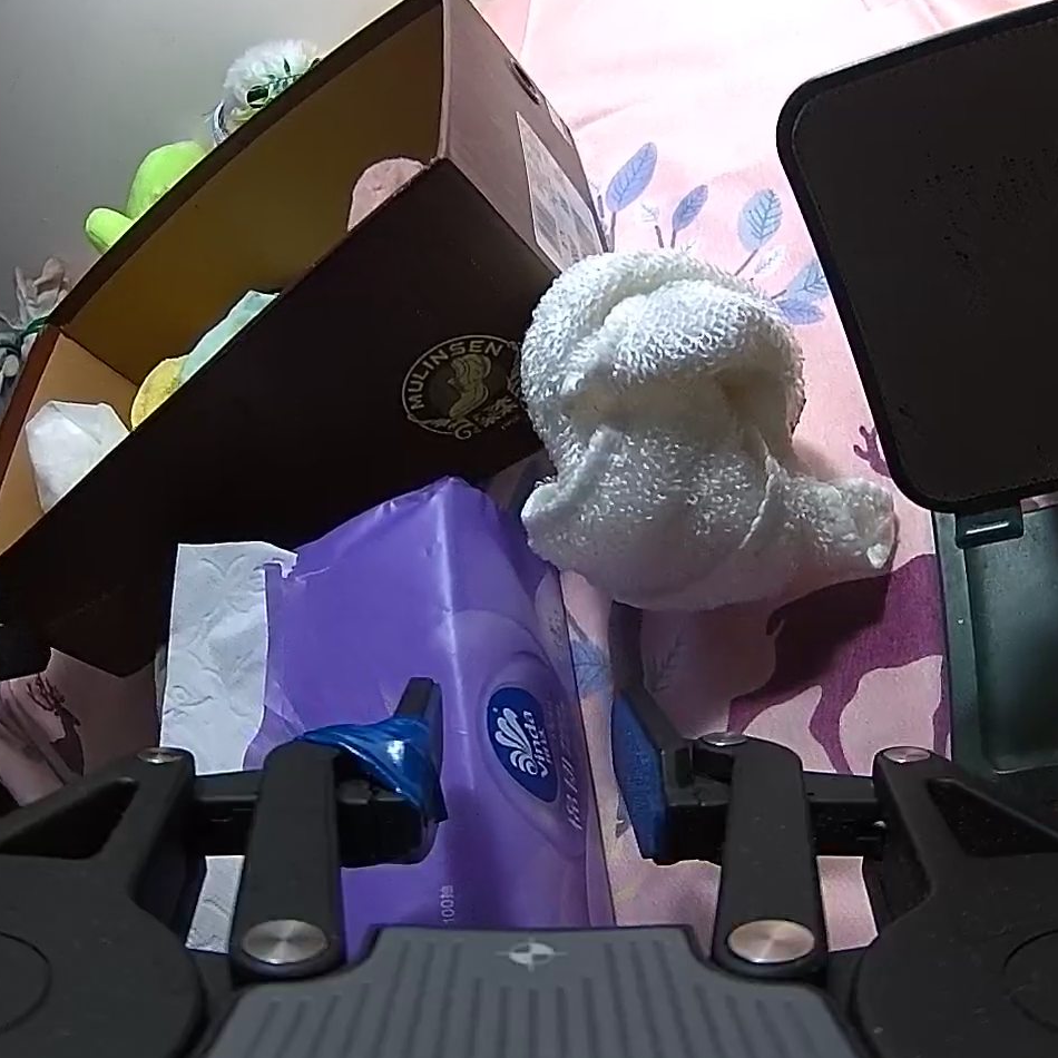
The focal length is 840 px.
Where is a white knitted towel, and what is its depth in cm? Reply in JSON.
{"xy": [662, 378], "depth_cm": 18.1}
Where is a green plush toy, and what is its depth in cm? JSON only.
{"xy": [160, 162], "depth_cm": 66.3}
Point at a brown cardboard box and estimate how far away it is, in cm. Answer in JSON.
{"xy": [378, 383], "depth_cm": 25.8}
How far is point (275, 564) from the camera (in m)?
0.228
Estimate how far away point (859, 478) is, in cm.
20.7
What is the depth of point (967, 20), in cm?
27.6
